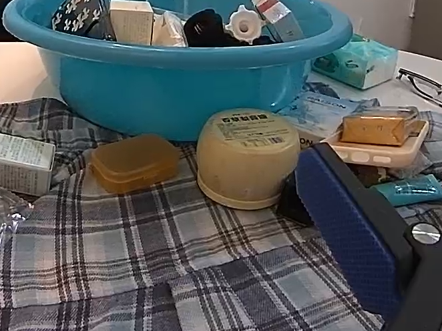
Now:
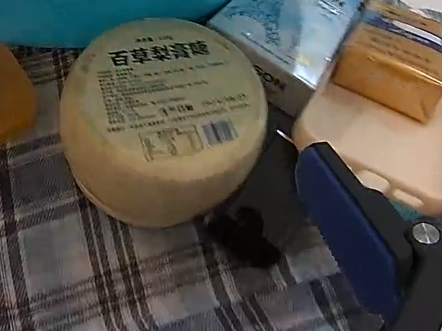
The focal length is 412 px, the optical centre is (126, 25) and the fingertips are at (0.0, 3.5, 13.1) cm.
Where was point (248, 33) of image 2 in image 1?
[289, 120]
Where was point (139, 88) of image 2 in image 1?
[236, 128]
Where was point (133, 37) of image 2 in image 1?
[230, 113]
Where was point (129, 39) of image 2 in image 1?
[229, 114]
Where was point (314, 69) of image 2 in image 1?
[327, 132]
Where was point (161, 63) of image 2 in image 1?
[245, 121]
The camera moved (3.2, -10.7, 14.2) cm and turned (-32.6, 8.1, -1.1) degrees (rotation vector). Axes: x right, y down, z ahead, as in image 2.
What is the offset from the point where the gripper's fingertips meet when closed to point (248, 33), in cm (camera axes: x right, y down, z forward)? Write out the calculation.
Same point in image 1: (289, 120)
Lens distortion: too large to triangulate
Estimated depth: about 17.7 cm
Right of the camera: about 5.4 cm
Down from the camera: about 0.3 cm
From the fingertips = (right, down, depth) - fingertips = (5.4, 0.3, 17.7) - (0.0, 3.5, 13.1) = (5.4, -3.2, 4.6) cm
If I closed now, would that point be between the fingertips? no
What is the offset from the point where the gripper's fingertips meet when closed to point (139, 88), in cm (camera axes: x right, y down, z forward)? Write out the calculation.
Same point in image 1: (236, 128)
Lens distortion: small
With the camera's turn undone = (236, 128) rotated by (32.6, -8.1, 1.1) degrees = (176, -112)
Parallax in y = -112 - 88 = -200 px
Pixels from centre = -112 - 25 = -137 px
Depth = (focal length * move down - pixels from centre * move ahead) / parallax = (412 * (-10.7) - (-137) * 14.2) / (-200) = (-4408.4 - (-1945.4)) / (-200) = -2463 / (-200) = 12.3 cm
Right of the camera = (x - centre x) * depth / focal length = (139 - 126) * 12.3 / 412 = 0.4 cm
Down from the camera = (y - centre y) * depth / focal length = (88 - 25) * 12.3 / 412 = 1.9 cm
From the fingertips = (right, down, depth) - fingertips = (0.4, 1.9, 12.3) - (0.0, 3.5, 13.1) = (0.4, -1.6, -0.8) cm
If I closed now, would that point be between the fingertips? maybe
